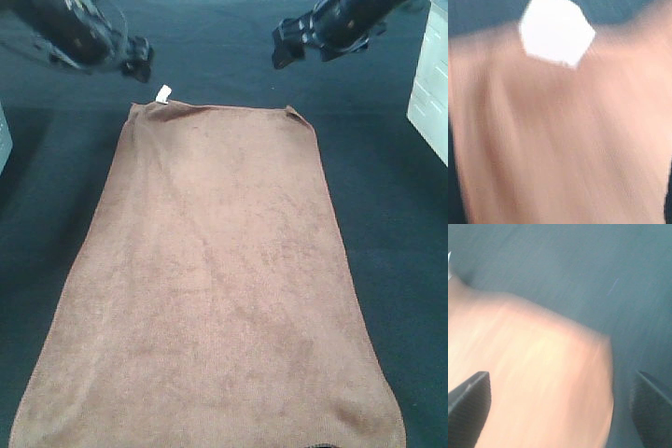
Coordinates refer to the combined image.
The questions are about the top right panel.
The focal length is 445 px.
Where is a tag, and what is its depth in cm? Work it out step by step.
Location: (556, 27)
Endpoints: (524, 11), (587, 49)
Size in pixels = sqrt((587 - 524)^2 + (49 - 11)^2) = 74 px
Actual size ≈ 4.4 cm
Depth = focal length * actual size / size in pixels = 445 * 4.4 / 74 = 26.5 cm
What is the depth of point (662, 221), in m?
0.23
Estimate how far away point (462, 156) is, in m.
0.24
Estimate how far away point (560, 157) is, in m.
0.24
